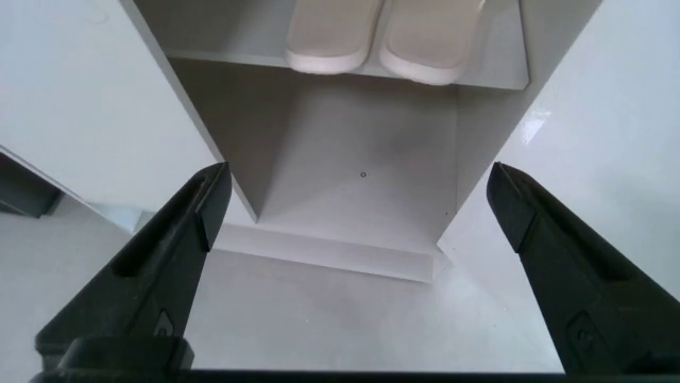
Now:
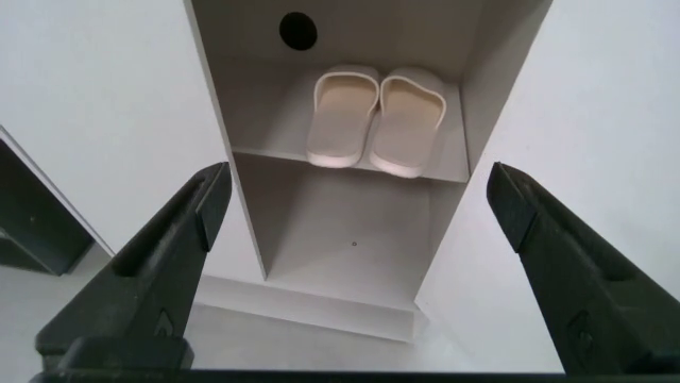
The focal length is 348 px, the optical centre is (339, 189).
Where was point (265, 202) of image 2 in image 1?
[252, 127]
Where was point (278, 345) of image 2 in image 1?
[281, 287]
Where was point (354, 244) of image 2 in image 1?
[363, 175]
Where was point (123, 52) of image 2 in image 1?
out of view
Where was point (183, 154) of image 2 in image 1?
[96, 61]
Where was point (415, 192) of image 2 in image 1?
[439, 107]
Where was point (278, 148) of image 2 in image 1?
[247, 49]
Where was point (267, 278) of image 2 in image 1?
[258, 220]
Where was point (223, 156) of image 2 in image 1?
[154, 61]
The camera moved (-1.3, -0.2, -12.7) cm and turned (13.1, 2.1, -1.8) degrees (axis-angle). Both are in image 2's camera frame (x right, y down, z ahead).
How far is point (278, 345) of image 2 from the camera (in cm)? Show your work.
Same point in image 1: (281, 287)
Lens distortion: small
Without the rotation = (281, 287) rotated by (-13.1, -2.1, 1.8) degrees = (257, 379)
Disparity in y = 379 - 345 = 34 px
Pixels from centre = 379 - 189 = 190 px
Depth = (focal length · move down - pixels from centre · move ahead) / disparity = (348 · (-0.2) - 190 · (-12.7)) / 34 = (-69.6 - (-2413)) / 34 = 2343.4 / 34 = 68.9 cm
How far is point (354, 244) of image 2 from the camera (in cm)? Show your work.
Same point in image 1: (363, 175)
Lens distortion: small
Without the rotation = (363, 175) rotated by (-13.1, -2.1, 1.8) degrees = (350, 256)
Disparity in y = 256 - 244 = 12 px
Pixels from centre = 256 - 189 = 67 px
Depth = (focal length · move down - pixels from centre · move ahead) / disparity = (348 · (-0.2) - 67 · (-12.7)) / 12 = (-69.6 - (-850.9)) / 12 = 781.3 / 12 = 65.1 cm
